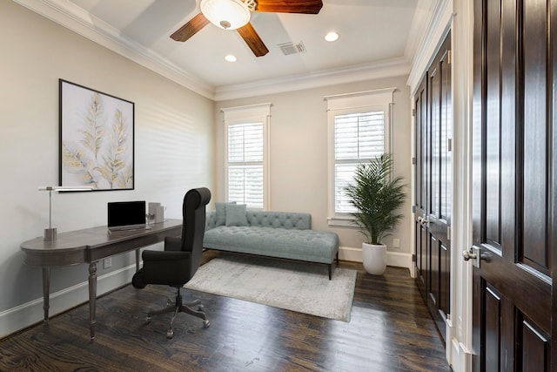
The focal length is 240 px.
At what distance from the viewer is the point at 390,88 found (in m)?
3.61

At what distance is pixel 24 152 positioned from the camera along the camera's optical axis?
84.9 inches

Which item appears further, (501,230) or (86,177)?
(86,177)

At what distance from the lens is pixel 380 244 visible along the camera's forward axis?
3.41 m

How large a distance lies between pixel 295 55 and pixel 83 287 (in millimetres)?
3855

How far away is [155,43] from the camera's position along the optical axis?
310cm

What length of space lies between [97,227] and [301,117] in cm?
328

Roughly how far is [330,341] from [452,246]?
1.19m

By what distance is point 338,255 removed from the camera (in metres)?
3.93

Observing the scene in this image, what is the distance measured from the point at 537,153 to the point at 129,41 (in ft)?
12.7

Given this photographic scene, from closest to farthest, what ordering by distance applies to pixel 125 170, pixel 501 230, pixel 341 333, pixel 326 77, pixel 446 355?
pixel 501 230 → pixel 446 355 → pixel 341 333 → pixel 125 170 → pixel 326 77

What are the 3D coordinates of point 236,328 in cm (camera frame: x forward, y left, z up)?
(215, 38, -127)

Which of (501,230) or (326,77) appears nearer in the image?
(501,230)

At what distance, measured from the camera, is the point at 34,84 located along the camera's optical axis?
2211 mm

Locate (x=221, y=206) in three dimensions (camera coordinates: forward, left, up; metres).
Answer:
(4.39, 1.04, -0.36)

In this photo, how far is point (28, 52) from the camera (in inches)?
85.4

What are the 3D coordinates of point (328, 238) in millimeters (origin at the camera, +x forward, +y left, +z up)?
(3469, -720, -751)

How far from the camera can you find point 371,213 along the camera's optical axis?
3350 millimetres

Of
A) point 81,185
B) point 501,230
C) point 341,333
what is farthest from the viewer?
point 81,185

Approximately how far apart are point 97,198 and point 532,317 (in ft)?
11.7

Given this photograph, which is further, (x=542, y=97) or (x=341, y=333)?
(x=341, y=333)

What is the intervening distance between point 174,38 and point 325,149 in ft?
8.52

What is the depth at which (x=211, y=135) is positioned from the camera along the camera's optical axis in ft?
15.5
